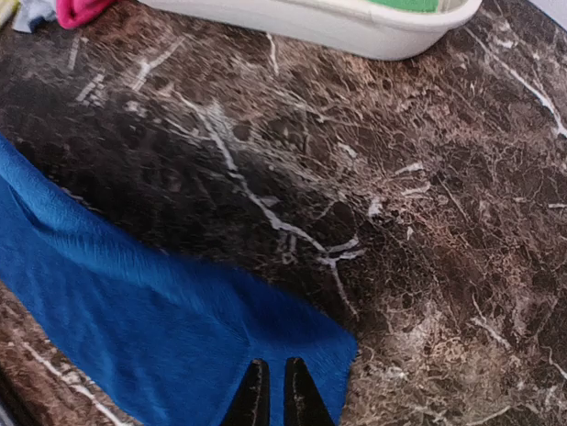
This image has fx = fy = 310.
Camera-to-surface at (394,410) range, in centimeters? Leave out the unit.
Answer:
19.6
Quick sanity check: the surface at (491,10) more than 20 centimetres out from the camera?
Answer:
yep
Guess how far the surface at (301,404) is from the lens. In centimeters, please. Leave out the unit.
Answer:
6.7
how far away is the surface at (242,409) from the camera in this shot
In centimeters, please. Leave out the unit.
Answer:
6.5
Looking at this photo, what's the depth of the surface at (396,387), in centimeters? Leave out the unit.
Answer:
20.1
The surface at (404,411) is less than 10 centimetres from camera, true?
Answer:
nope
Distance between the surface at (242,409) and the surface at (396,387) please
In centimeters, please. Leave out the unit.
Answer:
18.6
